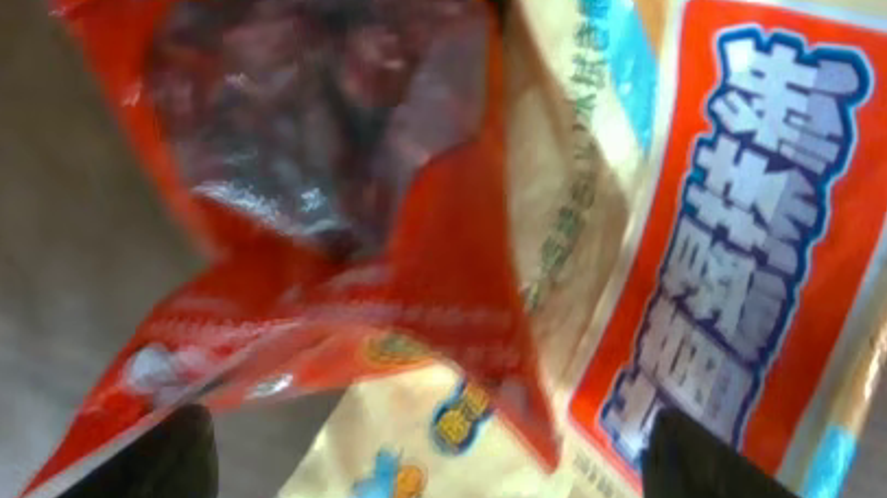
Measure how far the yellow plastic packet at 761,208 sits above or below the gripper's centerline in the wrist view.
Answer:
up 25 mm
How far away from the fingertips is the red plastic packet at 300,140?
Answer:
around 78 mm
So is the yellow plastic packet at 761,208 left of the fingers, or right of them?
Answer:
right
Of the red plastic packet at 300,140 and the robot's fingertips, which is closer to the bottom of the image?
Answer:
the robot's fingertips
